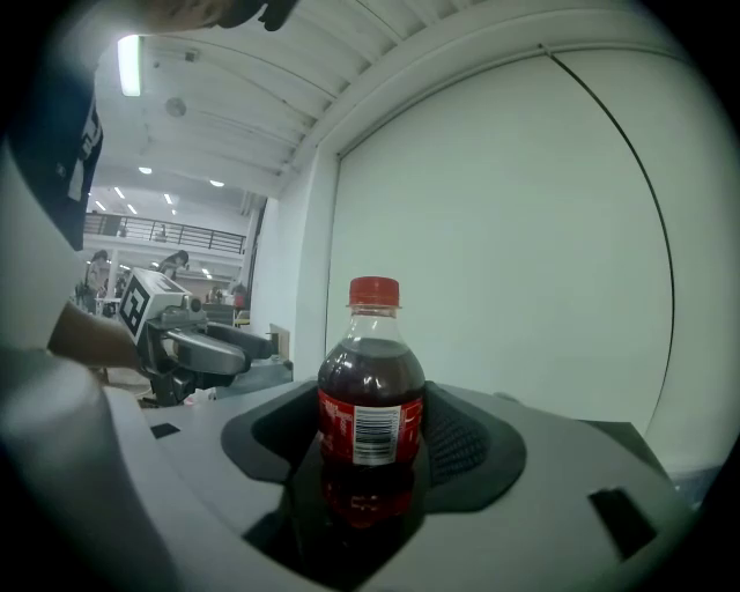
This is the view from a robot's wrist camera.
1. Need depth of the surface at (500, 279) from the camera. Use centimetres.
The image puts the surface at (500, 279) at a depth of 51.2 centimeters.
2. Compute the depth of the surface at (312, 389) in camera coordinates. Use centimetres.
The surface at (312, 389) has a depth from the camera of 8.5 centimeters.
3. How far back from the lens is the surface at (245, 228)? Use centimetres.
The camera sees the surface at (245, 228) at a depth of 540.4 centimeters.
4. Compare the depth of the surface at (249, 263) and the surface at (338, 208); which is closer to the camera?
Comparing the surface at (249, 263) and the surface at (338, 208), the smaller distance from the camera belongs to the surface at (338, 208).
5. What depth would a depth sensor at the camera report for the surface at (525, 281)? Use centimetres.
The distance from the camera to the surface at (525, 281) is 45.2 centimeters.
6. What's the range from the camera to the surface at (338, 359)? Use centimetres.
The estimated depth of the surface at (338, 359) from the camera is 8.3 centimeters.
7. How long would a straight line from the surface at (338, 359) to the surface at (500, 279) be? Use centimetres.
distance from the surface at (338, 359) to the surface at (500, 279) is roughly 62.8 centimeters
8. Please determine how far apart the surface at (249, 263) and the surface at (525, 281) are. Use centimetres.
The actual distance between the surface at (249, 263) and the surface at (525, 281) is close to 670.7 centimeters.
